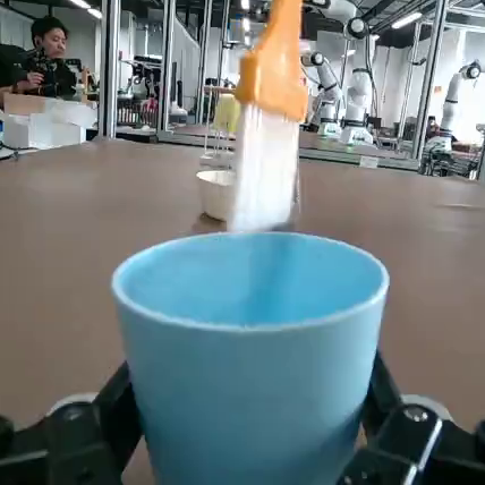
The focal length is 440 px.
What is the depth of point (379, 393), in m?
0.12
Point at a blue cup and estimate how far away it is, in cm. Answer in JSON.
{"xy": [252, 329], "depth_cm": 9.2}
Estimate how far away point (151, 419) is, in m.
0.11
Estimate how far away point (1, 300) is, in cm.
26.7
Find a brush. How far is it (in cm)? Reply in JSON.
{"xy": [272, 94], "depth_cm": 15.1}
